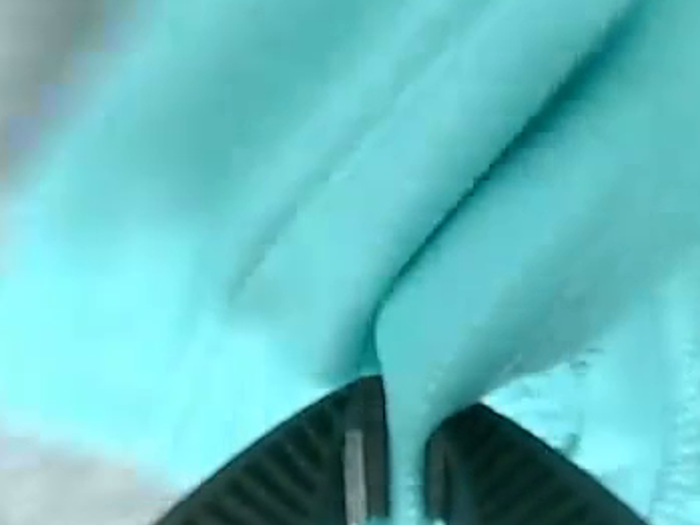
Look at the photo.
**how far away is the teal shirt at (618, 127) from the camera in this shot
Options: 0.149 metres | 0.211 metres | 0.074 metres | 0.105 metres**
0.149 metres

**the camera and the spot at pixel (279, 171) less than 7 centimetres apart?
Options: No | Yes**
No

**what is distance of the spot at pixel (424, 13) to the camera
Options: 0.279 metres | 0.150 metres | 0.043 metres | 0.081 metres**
0.150 metres

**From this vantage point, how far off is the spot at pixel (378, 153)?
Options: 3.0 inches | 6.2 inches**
6.2 inches

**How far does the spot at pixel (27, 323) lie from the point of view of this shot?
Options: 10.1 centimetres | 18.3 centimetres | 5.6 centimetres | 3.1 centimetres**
18.3 centimetres

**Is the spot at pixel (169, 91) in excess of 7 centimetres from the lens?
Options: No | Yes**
Yes

